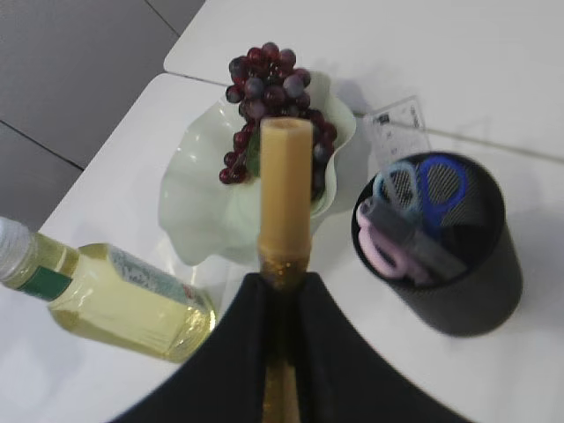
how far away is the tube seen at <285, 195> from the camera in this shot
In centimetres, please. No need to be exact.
roughly 9 centimetres
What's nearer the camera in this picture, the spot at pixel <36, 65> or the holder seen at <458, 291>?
the holder seen at <458, 291>
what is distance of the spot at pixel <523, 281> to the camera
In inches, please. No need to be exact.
roughly 12 inches
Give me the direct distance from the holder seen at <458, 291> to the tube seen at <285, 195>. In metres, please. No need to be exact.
roughly 0.17 metres
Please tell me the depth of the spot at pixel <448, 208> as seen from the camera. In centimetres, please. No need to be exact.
roughly 27 centimetres
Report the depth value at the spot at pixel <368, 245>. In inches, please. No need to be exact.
roughly 9 inches
